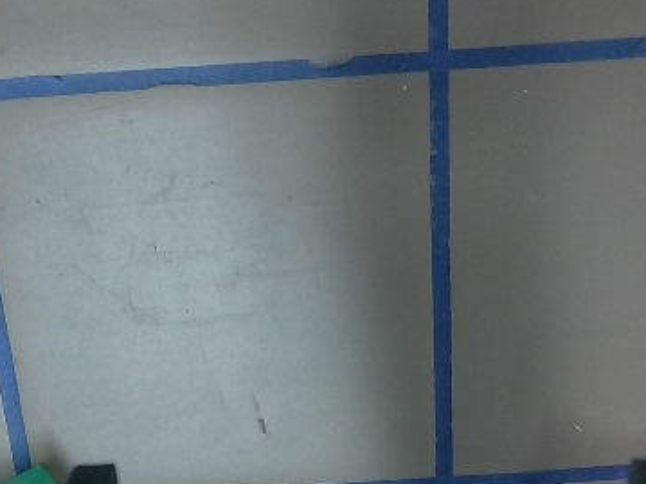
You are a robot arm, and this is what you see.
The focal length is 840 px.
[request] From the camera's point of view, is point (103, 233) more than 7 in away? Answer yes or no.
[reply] Yes.
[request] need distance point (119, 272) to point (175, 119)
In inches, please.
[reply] 3.4 in.
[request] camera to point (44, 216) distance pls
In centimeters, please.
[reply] 43.5 cm.
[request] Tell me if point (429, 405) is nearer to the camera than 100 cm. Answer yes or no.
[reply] Yes.
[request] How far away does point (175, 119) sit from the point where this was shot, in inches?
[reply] 16.7 in.
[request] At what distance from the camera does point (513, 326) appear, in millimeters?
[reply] 458 mm.
